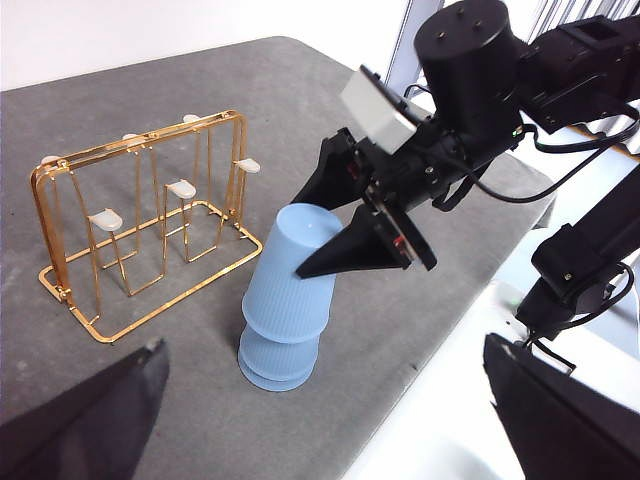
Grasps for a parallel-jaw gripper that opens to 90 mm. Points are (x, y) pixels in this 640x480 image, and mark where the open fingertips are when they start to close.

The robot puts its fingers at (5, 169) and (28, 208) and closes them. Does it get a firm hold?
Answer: No

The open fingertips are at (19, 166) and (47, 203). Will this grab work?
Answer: No

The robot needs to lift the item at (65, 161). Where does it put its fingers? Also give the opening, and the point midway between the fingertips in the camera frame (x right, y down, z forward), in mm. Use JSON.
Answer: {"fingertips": [[147, 150], [168, 167]], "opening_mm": 36, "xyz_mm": [-177, -86, 474]}

